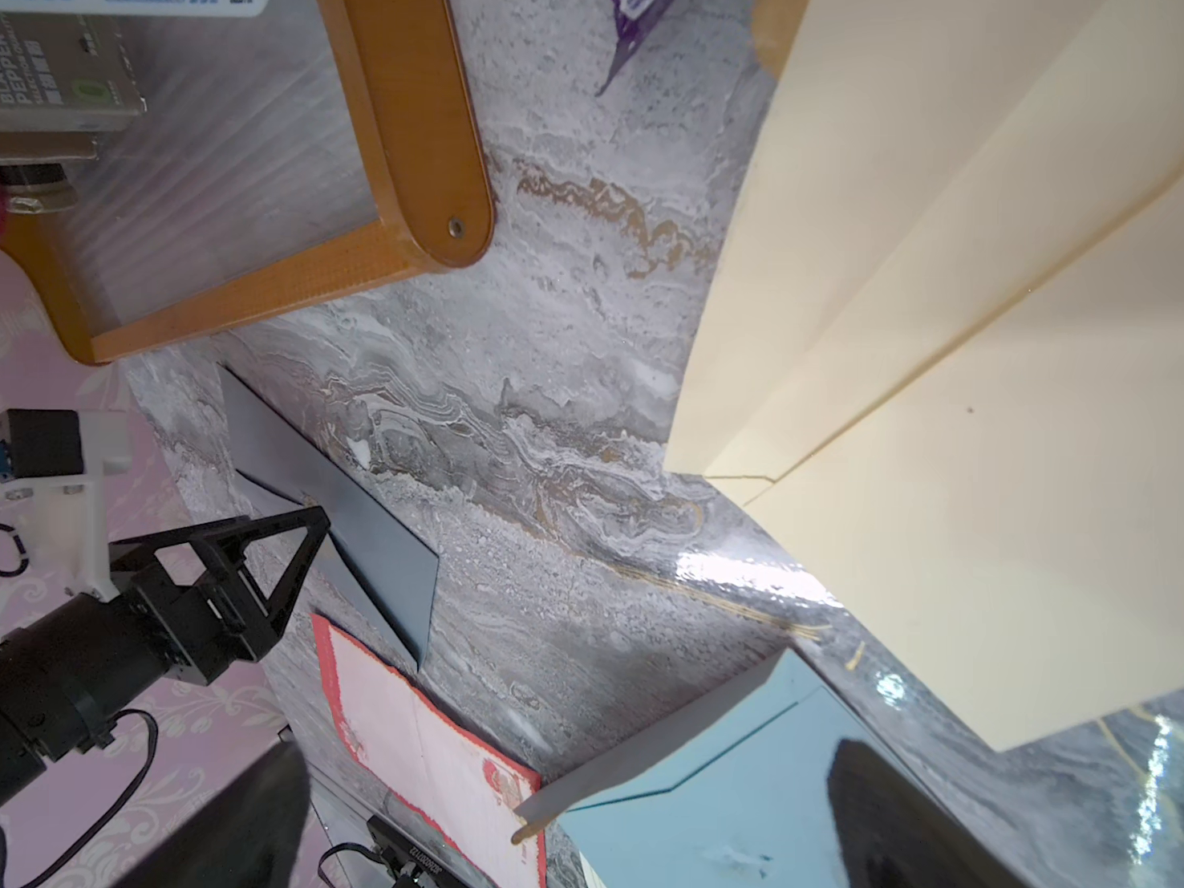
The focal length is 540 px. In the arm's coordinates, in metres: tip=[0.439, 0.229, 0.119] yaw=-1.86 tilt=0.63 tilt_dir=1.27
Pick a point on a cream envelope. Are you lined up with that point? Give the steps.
Cream envelope: at (1042, 412)
Where the gripper would land if it went straight down: (761, 512)
Error right in the image ≈ 0.056 m
Error up in the image ≈ 0.045 m
Image right, in the arm's axes = (cos(yaw), sin(yaw)) = (cos(-1.86), sin(-1.86)) = (-0.285, -0.958)
Image up, in the arm's axes = (-sin(yaw), cos(yaw)) = (0.958, -0.285)
Move = error right × image right + error up × image up = 0.056 × (-0.285, -0.958) + 0.045 × (0.958, -0.285) = (0.027, -0.066) m
Target = tip + move = (0.439, 0.229) + (0.027, -0.066) = (0.466, 0.163) m
Length of the move = √(0.027² + (-0.066)²) = 0.071 m
Lined up (within 0.02 m)? 0.071 ≥ 0.02, so no
